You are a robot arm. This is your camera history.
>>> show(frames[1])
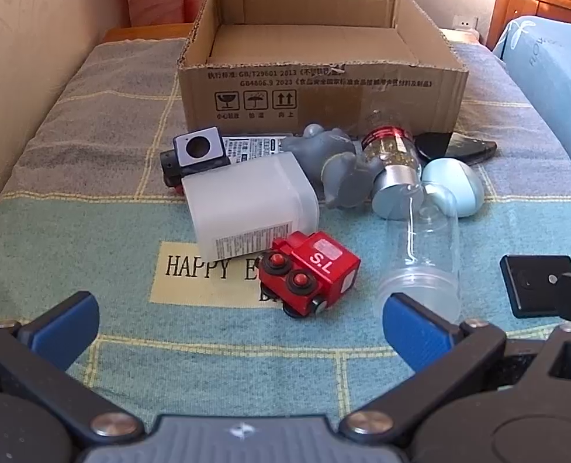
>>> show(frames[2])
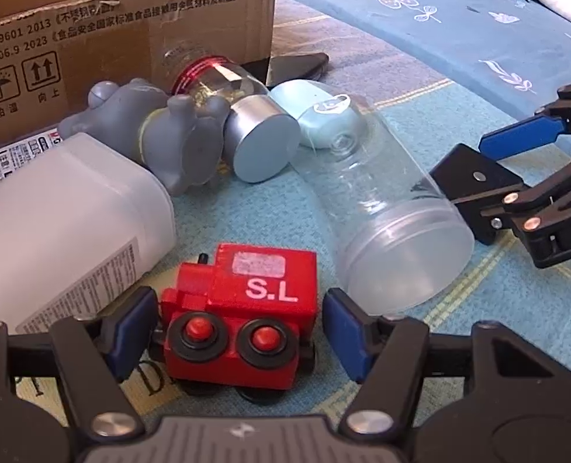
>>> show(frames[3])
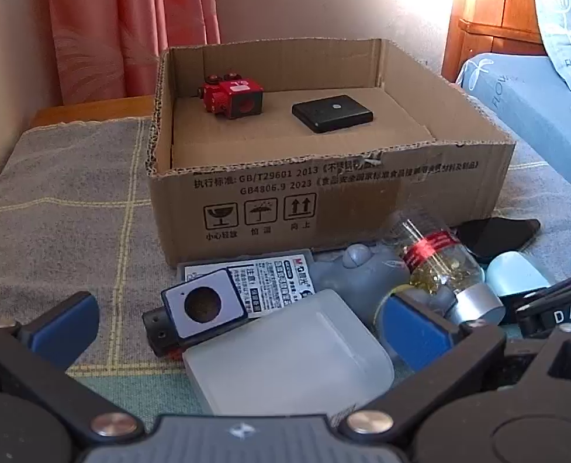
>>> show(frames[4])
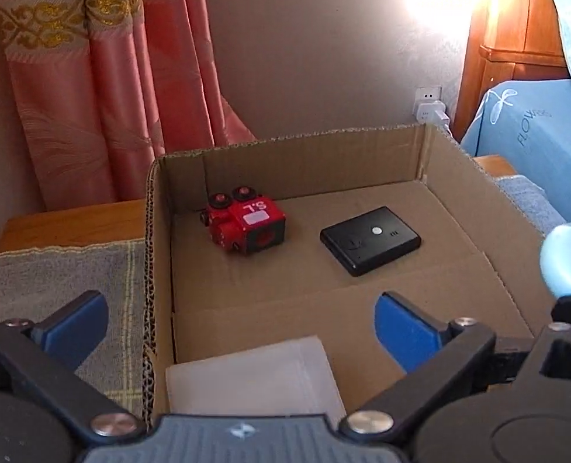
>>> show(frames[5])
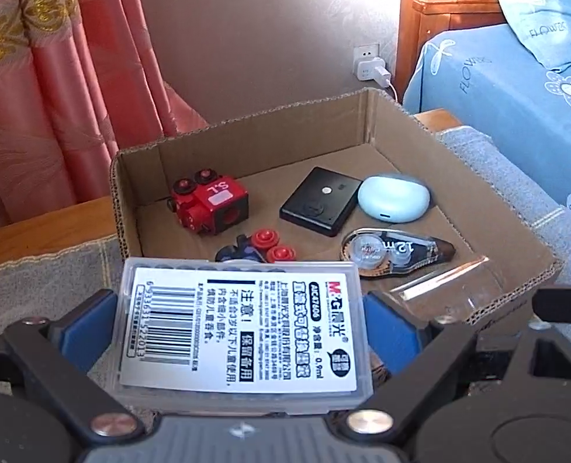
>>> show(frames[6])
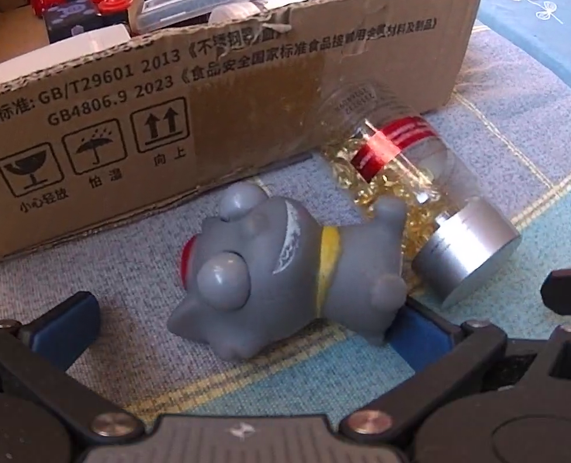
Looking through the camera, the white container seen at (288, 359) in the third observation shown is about 19.3 cm away.
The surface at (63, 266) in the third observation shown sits 27.0 cm from the camera.
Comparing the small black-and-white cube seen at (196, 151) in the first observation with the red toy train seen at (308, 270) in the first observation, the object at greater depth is the small black-and-white cube.
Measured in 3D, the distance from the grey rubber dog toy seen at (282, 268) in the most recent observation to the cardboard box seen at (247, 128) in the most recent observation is 7.2 cm.
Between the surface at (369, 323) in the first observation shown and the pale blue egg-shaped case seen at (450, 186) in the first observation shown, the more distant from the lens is the pale blue egg-shaped case seen at (450, 186) in the first observation shown.
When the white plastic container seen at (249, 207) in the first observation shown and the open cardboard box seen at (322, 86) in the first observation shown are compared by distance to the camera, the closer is the white plastic container.
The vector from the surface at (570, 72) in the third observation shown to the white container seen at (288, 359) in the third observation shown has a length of 111.4 cm.
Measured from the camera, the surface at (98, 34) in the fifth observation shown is 53.0 cm away.
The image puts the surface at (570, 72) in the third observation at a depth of 89.3 cm.
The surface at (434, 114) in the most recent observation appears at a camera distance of 23.2 cm.
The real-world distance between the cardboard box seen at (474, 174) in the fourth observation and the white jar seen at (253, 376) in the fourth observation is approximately 23.3 cm.
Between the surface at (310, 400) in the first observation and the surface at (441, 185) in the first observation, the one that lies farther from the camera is the surface at (441, 185) in the first observation.
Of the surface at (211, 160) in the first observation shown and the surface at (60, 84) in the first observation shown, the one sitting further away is the surface at (60, 84) in the first observation shown.
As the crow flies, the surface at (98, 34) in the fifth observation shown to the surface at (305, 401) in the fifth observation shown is 58.8 cm.
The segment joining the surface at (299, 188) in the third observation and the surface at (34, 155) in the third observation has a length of 27.5 cm.
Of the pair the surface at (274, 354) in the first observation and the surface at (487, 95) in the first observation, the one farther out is the surface at (487, 95) in the first observation.
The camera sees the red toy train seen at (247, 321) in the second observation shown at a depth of 13.1 cm.
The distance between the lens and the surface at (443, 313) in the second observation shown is 17.6 cm.
